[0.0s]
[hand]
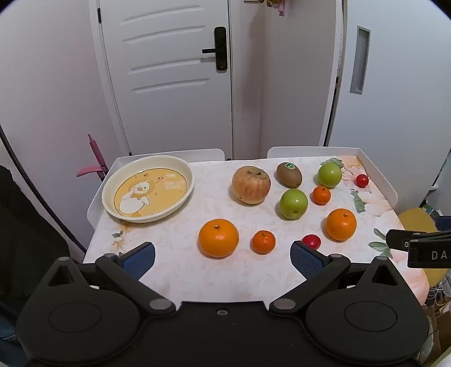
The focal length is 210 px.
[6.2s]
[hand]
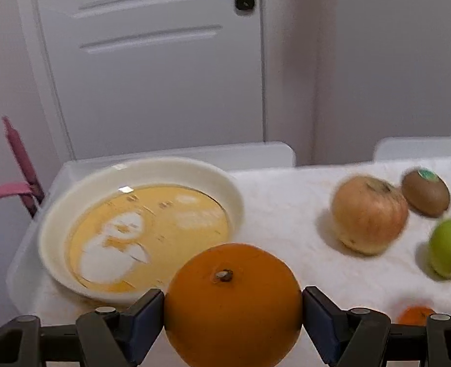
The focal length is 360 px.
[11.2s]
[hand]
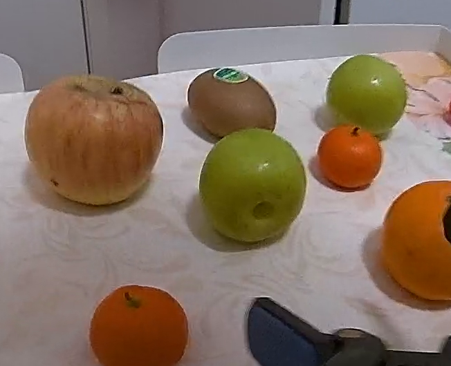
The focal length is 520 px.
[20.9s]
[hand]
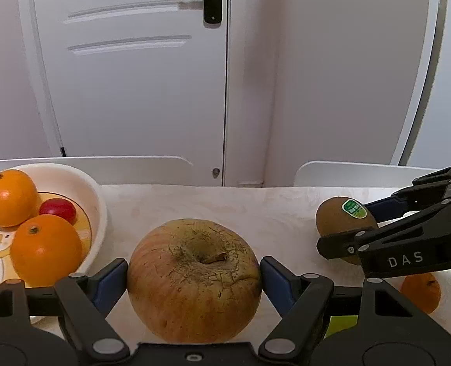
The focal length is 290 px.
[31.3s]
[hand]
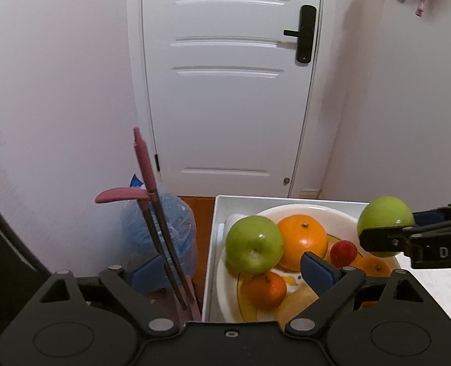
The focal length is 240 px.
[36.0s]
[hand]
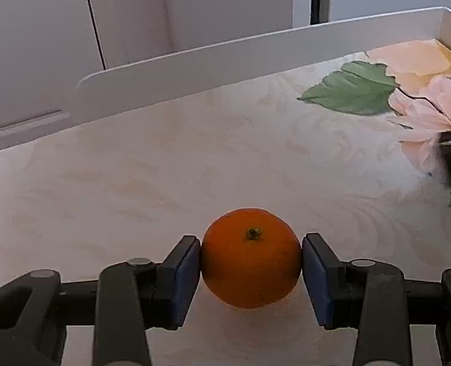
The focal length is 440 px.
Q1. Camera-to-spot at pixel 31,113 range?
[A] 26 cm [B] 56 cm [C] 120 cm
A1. C

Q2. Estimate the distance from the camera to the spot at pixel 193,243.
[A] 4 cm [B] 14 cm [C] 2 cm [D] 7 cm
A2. B

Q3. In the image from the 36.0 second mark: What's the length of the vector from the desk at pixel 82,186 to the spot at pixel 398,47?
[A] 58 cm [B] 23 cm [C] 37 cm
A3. B

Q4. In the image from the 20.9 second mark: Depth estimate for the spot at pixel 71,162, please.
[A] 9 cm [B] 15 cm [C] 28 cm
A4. C

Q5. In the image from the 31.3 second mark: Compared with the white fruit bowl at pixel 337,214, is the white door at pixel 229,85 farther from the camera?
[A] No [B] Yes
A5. B

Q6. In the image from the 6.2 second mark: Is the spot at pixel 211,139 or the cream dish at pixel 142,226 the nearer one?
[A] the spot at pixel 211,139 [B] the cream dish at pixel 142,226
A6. B

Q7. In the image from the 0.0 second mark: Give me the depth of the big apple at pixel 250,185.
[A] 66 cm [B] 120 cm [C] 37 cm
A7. C

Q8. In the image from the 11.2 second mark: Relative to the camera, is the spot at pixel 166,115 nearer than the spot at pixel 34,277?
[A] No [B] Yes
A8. A

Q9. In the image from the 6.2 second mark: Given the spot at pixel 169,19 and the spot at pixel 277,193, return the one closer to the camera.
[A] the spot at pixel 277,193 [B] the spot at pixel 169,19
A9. A

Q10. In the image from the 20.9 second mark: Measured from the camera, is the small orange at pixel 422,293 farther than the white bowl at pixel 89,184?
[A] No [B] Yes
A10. A

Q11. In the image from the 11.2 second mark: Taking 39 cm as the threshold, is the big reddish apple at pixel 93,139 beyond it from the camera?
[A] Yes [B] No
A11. B

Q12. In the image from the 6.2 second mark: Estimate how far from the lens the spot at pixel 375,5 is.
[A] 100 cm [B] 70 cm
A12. B

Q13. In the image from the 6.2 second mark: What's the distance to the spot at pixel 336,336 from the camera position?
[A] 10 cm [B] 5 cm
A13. A

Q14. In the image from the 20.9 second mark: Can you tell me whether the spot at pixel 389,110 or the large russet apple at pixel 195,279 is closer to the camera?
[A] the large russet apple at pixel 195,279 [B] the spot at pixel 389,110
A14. A

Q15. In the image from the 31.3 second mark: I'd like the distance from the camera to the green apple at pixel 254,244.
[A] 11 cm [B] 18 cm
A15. B

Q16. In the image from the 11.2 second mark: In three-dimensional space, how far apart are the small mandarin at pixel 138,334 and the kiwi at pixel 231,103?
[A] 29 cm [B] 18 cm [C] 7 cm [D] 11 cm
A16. B

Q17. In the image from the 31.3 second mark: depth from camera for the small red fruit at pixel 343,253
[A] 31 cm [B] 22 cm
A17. B

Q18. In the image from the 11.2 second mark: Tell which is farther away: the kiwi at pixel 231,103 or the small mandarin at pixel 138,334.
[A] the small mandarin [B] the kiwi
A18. B

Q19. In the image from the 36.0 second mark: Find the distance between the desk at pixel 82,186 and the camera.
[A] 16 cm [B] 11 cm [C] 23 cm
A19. C

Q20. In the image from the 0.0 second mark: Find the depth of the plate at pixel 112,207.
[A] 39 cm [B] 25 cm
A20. A

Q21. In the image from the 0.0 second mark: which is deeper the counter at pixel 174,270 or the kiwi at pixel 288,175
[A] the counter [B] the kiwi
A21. B

